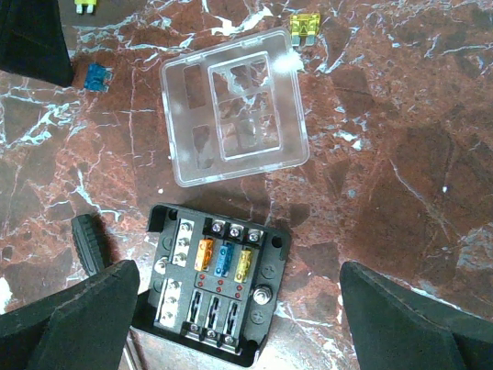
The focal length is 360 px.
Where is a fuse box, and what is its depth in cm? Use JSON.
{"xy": [211, 305], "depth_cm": 22.4}
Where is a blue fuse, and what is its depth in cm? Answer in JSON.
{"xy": [225, 252], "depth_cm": 21.3}
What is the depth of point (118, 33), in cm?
26.6
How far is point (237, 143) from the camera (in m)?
0.22
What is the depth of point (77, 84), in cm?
27.6
